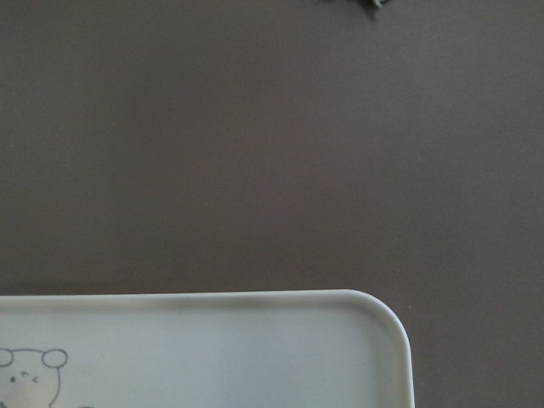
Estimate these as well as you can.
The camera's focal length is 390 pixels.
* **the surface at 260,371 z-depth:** 23.8 centimeters
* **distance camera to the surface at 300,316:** 23.8 centimeters
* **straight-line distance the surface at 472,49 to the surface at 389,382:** 21.0 centimeters
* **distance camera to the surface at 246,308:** 24.4 centimeters
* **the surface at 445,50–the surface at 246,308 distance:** 20.7 centimeters
